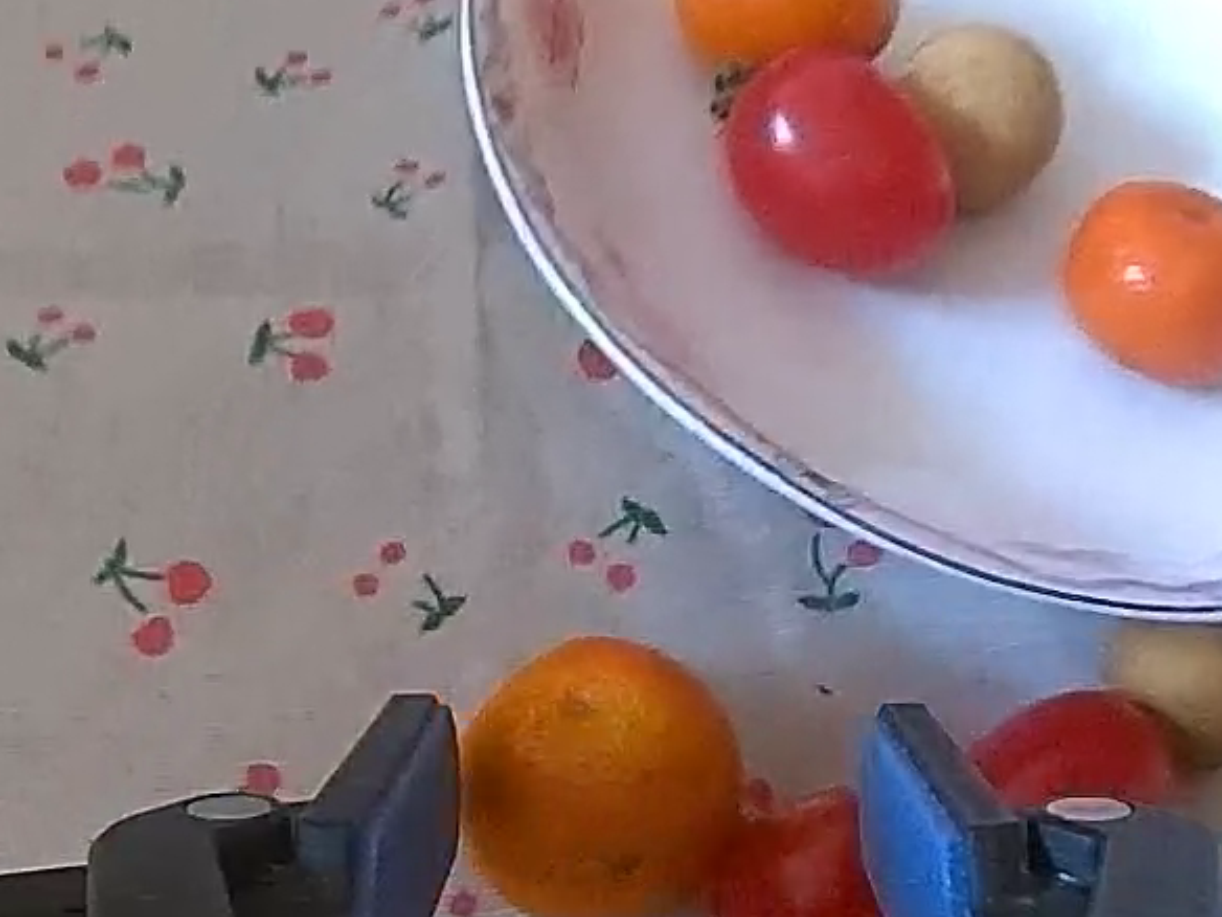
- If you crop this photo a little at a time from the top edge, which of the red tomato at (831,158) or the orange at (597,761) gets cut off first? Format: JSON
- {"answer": "the red tomato"}
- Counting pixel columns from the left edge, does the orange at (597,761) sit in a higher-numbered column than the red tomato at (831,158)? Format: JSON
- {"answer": "no"}
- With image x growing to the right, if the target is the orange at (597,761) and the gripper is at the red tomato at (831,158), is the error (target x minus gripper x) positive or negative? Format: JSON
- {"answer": "negative"}
